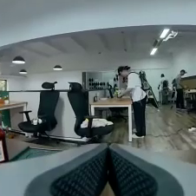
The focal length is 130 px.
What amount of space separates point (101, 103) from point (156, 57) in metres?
3.885

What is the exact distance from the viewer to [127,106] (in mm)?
2365

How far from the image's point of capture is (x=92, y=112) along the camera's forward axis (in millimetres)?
2559

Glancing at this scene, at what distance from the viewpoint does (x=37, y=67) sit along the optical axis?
6289 millimetres

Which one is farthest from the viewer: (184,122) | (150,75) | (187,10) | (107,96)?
(150,75)

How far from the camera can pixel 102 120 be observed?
84.30 inches

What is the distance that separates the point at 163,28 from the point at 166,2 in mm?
533

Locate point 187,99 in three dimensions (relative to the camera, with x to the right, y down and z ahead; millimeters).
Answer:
(3791, 136, 4909)

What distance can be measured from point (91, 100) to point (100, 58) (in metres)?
3.450

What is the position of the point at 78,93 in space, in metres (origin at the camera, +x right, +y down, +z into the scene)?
(-0.318, -0.075, 2.133)

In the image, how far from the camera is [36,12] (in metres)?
2.538

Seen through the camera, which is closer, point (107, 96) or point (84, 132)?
point (84, 132)

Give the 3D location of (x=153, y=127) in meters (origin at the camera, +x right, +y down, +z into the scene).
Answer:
(1.384, 0.775, 3.102)

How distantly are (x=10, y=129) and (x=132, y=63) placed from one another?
4.896 meters

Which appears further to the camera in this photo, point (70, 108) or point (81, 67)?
point (81, 67)

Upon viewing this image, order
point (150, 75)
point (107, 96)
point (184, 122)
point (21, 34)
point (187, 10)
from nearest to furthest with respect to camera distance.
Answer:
point (187, 10)
point (21, 34)
point (184, 122)
point (107, 96)
point (150, 75)

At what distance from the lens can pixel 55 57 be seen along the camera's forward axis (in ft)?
19.925

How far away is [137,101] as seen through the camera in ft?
8.390

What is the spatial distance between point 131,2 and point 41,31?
6.518 feet

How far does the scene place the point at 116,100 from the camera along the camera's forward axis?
2.993 m

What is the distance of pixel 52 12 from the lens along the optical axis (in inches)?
96.43

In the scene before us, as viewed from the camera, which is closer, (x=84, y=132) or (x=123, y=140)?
(x=84, y=132)

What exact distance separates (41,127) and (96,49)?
14.419 feet
